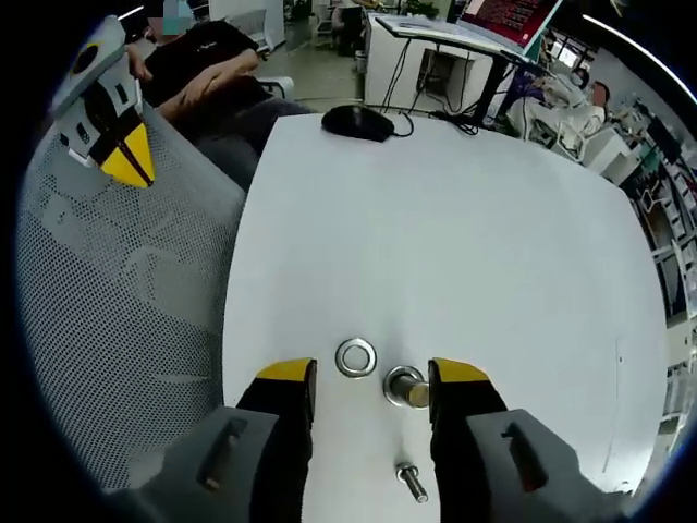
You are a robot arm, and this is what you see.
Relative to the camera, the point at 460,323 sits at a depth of 21.0 cm.
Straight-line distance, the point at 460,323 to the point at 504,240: 13.0 cm.
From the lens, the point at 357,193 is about 26.8 cm away.
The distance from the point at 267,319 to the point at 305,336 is 4.1 cm.
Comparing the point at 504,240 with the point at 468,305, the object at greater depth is the point at 504,240.
